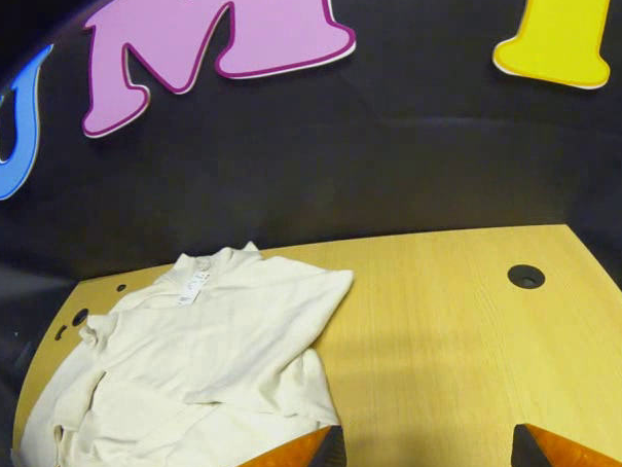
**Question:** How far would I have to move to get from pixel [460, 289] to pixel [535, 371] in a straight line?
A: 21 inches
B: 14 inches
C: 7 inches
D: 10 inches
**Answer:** C

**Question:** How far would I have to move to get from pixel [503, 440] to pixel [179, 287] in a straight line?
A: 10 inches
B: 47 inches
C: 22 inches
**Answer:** C

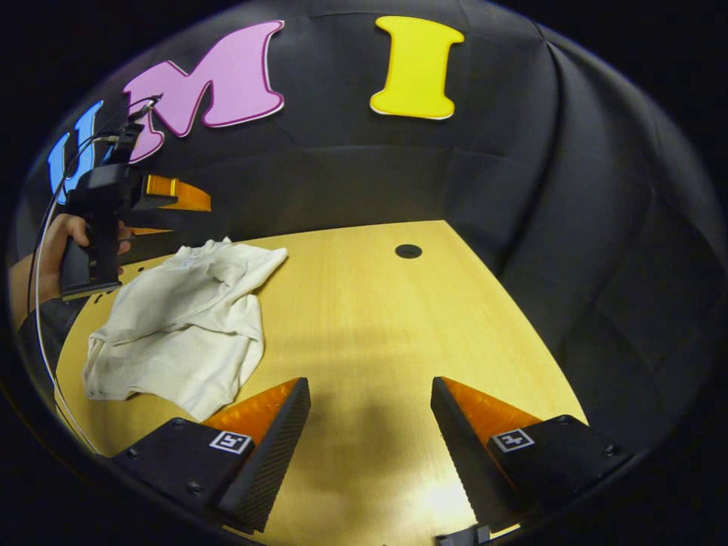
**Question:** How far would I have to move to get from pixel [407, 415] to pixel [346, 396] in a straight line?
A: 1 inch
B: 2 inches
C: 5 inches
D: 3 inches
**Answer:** D

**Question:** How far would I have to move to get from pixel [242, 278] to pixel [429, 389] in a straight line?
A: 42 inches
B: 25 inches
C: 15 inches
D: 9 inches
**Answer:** C

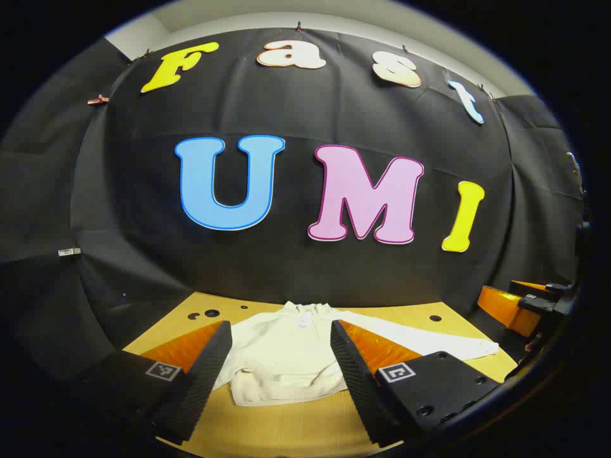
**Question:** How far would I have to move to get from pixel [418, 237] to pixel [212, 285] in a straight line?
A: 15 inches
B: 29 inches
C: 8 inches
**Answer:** B

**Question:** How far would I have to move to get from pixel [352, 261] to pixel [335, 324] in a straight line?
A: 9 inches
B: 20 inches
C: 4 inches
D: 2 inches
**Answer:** B

